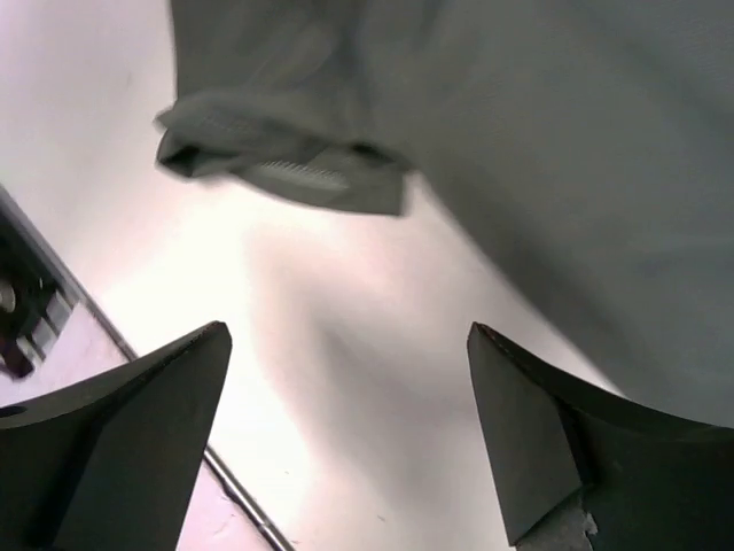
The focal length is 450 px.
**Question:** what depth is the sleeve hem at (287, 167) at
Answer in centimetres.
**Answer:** 21.8 centimetres

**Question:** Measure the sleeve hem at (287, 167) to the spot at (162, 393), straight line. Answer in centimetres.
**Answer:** 14.3 centimetres

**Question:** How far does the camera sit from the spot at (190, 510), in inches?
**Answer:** 11.6 inches

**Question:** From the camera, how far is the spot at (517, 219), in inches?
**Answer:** 7.3 inches

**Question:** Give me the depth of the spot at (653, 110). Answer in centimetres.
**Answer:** 15.8 centimetres

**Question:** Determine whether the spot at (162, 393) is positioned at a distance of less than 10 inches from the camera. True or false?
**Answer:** true

